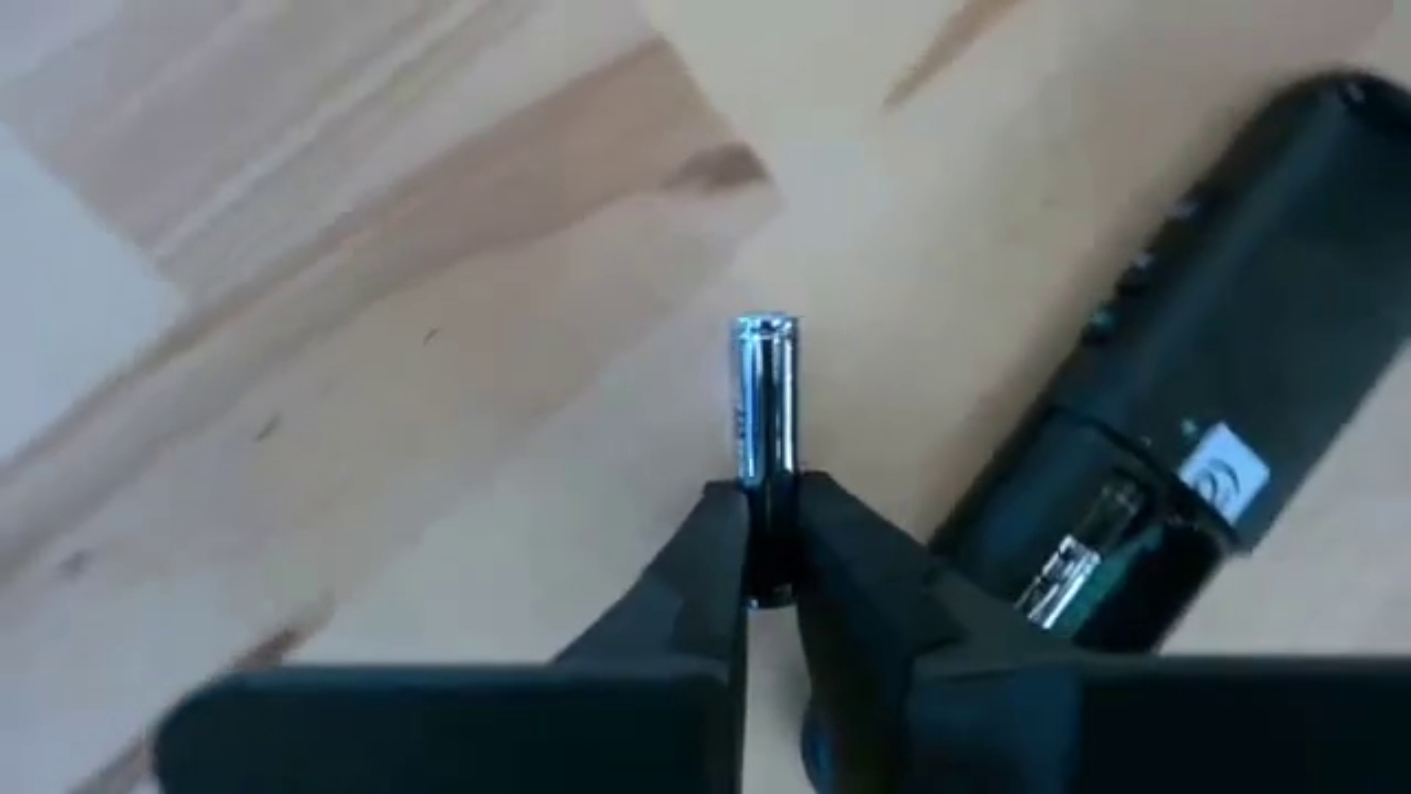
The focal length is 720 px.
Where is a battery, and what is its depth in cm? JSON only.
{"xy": [766, 409], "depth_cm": 9.5}
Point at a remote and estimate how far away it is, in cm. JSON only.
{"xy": [1202, 473], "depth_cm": 9.3}
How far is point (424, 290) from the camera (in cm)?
9.1
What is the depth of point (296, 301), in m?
0.088
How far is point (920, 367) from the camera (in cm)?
10.4
